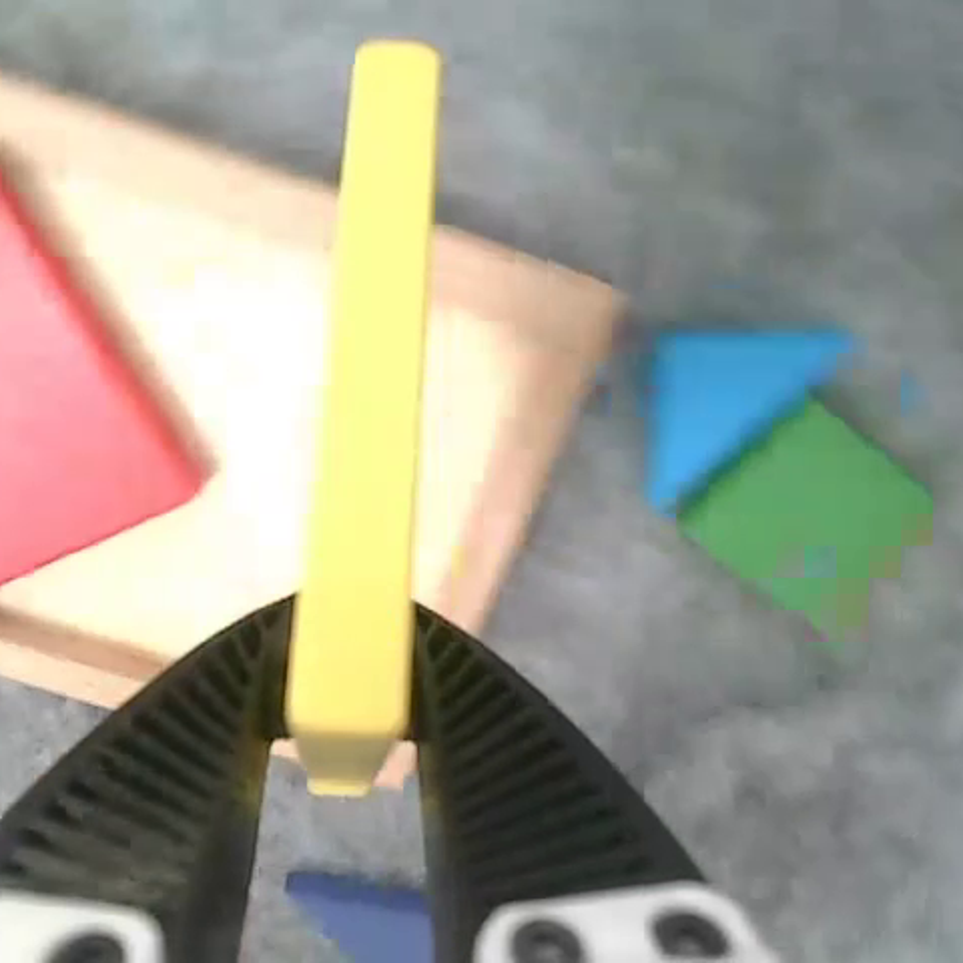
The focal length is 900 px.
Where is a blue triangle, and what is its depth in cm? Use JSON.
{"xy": [723, 386], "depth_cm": 17.1}
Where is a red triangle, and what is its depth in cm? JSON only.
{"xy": [63, 456], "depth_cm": 17.7}
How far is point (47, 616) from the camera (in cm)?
19.9
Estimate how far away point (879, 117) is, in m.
0.16
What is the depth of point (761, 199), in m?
0.17
